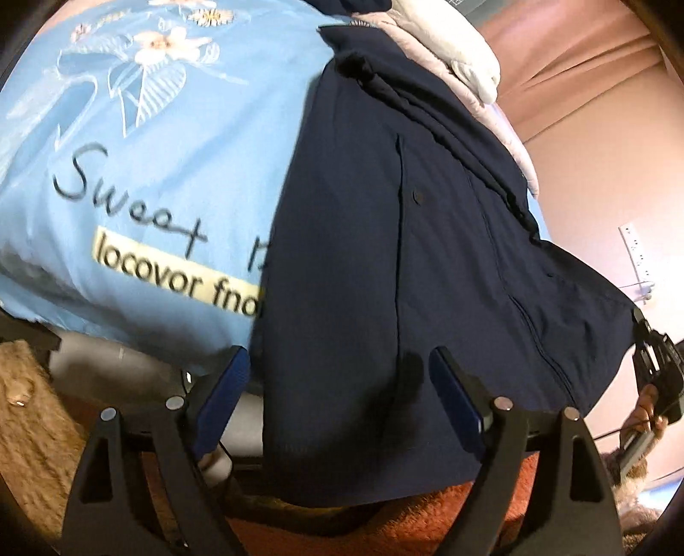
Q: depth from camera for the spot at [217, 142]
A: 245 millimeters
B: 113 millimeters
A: B
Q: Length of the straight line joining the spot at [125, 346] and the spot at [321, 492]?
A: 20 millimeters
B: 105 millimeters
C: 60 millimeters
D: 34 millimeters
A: B
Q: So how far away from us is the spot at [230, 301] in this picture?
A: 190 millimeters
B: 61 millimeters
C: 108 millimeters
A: C
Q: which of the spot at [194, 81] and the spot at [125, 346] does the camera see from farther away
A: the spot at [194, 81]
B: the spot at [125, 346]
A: A
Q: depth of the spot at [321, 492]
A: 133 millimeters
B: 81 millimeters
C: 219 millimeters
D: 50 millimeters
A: B
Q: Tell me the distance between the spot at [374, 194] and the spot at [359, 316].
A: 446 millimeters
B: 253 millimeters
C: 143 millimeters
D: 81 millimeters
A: D
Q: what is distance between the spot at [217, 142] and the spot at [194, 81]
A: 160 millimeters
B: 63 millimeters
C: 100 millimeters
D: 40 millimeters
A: B
